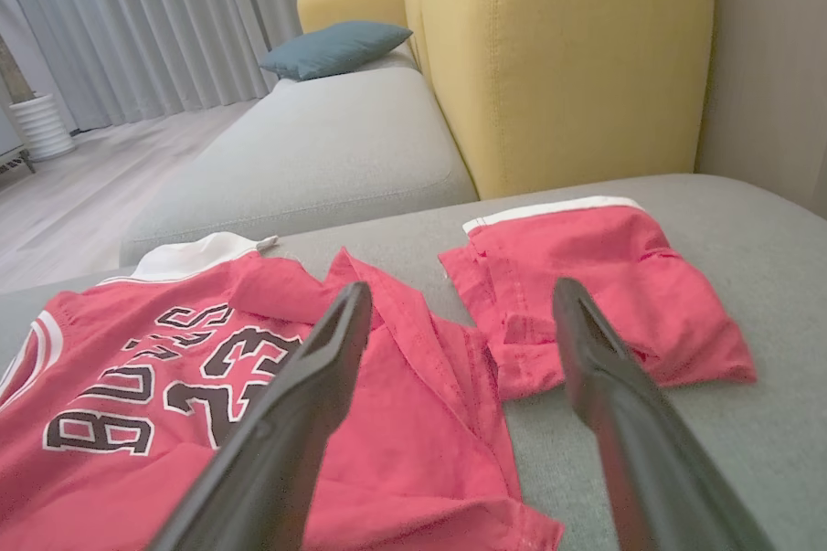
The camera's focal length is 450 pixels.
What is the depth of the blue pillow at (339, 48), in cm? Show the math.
Actual size ~ 54.3 cm
Opposite edges: (270, 71), (403, 28)
Size in the image = sqrt((403 - 270)**2 + (71 - 28)**2) = 140 px
Distance from the camera = focal length * actual size / size in the image = 450 * 54.3 / 140 = 174.5 cm
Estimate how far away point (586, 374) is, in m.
0.083
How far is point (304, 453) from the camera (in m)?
0.071
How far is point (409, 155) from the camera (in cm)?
73.9
